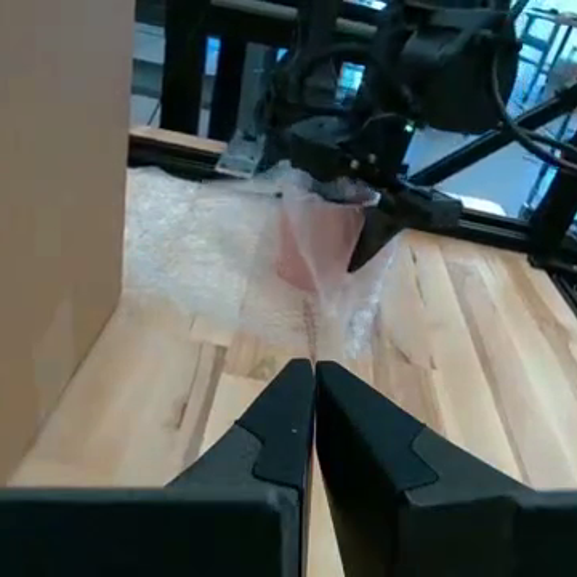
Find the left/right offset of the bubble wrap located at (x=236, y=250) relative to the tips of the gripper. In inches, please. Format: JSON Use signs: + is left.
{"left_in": 1.8}
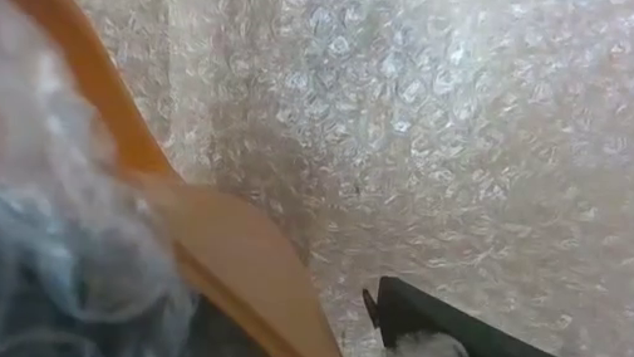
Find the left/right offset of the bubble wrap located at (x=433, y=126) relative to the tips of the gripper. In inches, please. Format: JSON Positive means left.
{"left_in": -1.7}
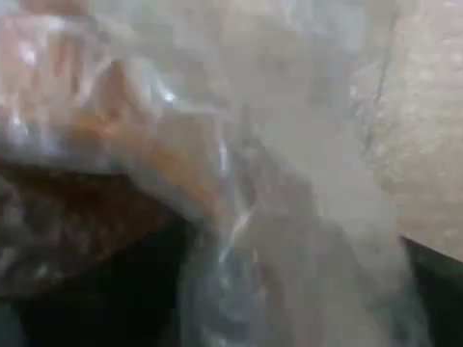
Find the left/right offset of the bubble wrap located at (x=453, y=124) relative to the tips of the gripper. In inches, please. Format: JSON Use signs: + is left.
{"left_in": -3.8}
